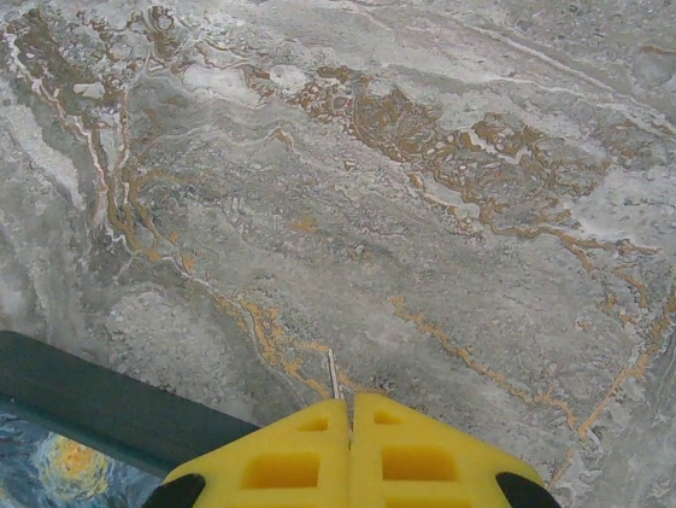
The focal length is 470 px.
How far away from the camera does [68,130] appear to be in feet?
0.686

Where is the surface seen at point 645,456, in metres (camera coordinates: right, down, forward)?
(0.096, 0.063, 0.145)

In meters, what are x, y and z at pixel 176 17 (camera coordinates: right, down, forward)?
(-0.075, -0.109, 0.215)

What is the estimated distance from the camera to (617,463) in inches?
5.74

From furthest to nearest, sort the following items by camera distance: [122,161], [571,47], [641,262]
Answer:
[122,161] → [571,47] → [641,262]

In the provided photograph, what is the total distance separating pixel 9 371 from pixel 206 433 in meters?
0.066

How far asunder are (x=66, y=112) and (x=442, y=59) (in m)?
0.168

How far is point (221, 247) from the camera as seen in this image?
184mm

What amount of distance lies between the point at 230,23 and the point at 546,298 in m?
0.176

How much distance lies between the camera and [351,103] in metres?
0.190

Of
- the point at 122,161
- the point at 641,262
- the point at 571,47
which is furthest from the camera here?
the point at 122,161

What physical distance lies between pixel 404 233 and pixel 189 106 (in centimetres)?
10.8

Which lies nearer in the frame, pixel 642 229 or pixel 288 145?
pixel 642 229

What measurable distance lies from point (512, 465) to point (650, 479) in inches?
4.43

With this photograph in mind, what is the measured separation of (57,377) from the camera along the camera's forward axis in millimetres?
156

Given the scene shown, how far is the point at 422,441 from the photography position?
74mm

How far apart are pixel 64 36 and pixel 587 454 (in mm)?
278

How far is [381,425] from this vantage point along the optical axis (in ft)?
0.260

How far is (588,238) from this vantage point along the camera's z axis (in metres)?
0.163

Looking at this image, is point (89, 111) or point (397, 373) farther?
point (89, 111)

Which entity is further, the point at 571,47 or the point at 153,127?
the point at 153,127

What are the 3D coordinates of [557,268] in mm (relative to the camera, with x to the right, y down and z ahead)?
(76, 5, 162)

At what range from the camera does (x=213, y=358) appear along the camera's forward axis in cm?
17.4
